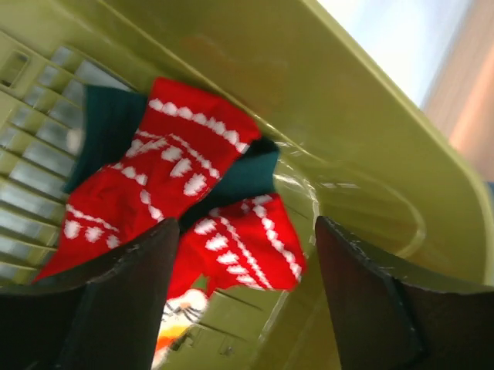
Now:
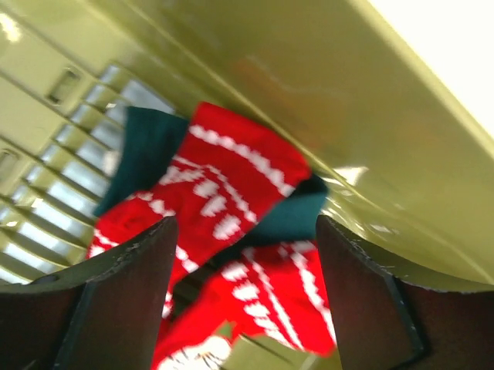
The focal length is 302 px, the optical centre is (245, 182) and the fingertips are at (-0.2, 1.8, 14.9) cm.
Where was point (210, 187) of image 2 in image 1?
[175, 152]
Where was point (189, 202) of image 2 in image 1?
[158, 166]
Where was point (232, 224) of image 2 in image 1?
[199, 182]
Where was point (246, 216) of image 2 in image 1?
[210, 173]
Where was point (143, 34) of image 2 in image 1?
[93, 16]
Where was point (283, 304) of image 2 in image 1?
[250, 250]
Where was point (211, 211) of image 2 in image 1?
[179, 172]
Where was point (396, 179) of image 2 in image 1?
[336, 137]
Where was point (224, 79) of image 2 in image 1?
[177, 56]
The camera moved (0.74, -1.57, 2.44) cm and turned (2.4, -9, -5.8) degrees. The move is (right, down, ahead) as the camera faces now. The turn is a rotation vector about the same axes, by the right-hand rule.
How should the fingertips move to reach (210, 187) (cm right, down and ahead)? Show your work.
Same point in image 1: (175, 152)
Lens distortion: small
Corrected for the turn = (175, 152) rotated by (-2.4, 9, 5.8) degrees = (226, 161)
Parallax in y = 161 - 187 = -26 px
Pixels from centre = 161 - 182 = -21 px
Depth = (focal length * move down - pixels from centre * move ahead) / parallax = (302 * (-1.57) - (-21) * 2.44) / (-26) = (-474.14 - (-51.24)) / (-26) = -422.9 / (-26) = 16.3 cm
Right of the camera = (x - centre x) * depth / focal length = (210 - 245) * 16.3 / 302 = -1.9 cm
Down from the camera = (y - centre y) * depth / focal length = (187 - 182) * 16.3 / 302 = 0.3 cm
Offset = (right, down, depth) - fingertips = (-1.9, 0.3, 16.3) - (-0.2, 1.8, 14.9) = (-1.7, -1.5, 1.4) cm
Between the fingers? no
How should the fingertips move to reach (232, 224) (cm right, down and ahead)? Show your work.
Same point in image 1: (199, 182)
Lens distortion: small
Corrected for the turn = (199, 182) rotated by (-2.4, 9, 5.8) degrees = (246, 192)
Parallax in y = 192 - 224 = -32 px
Pixels from centre = 192 - 182 = 10 px
Depth = (focal length * move down - pixels from centre * move ahead) / parallax = (302 * (-1.57) - 10 * 2.44) / (-32) = (-474.14 - 24.4) / (-32) = -498.54 / (-32) = 15.6 cm
Right of the camera = (x - centre x) * depth / focal length = (232 - 245) * 15.6 / 302 = -0.7 cm
Down from the camera = (y - centre y) * depth / focal length = (224 - 182) * 15.6 / 302 = 2.2 cm
Offset = (right, down, depth) - fingertips = (-0.7, 2.2, 15.6) - (-0.2, 1.8, 14.9) = (-0.5, 0.4, 0.7) cm
Between the fingers? yes
